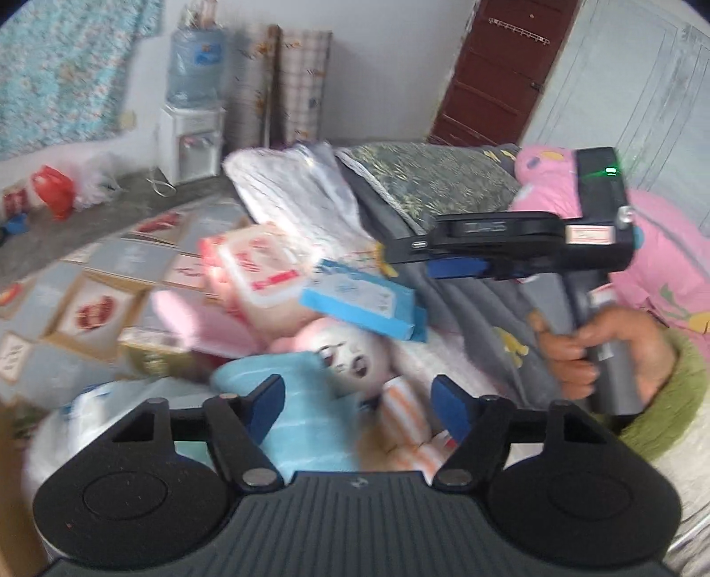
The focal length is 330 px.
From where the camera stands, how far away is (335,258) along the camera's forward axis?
15.46 inches

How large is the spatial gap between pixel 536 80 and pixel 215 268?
2.63 metres

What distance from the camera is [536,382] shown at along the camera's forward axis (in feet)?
1.21

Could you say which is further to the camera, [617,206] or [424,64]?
[424,64]

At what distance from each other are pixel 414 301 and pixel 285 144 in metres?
1.73

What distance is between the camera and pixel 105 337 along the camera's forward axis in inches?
11.89

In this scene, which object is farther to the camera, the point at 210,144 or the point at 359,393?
the point at 210,144

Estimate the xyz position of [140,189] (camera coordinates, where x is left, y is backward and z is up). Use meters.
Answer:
(1.063, -1.296, 0.543)

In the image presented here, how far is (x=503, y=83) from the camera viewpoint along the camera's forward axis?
201.9 centimetres

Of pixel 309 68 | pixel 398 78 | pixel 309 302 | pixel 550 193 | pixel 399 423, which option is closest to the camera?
pixel 399 423

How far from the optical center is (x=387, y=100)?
2.16 meters

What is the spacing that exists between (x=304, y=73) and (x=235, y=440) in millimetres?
1842

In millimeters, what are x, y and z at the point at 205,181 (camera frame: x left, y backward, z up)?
(763, -1456, 596)

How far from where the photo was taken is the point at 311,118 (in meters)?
1.64

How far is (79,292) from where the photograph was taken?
0.33 metres

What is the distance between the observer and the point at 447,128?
2566mm

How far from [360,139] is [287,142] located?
767 mm

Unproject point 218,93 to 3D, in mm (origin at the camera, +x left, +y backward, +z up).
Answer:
(656, -1238, 972)

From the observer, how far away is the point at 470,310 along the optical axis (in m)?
0.41

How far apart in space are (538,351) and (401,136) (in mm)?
2596

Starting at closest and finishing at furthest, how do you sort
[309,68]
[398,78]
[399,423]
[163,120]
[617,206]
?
[617,206]
[399,423]
[163,120]
[309,68]
[398,78]

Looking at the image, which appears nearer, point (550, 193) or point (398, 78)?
point (550, 193)

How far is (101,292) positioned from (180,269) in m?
0.12
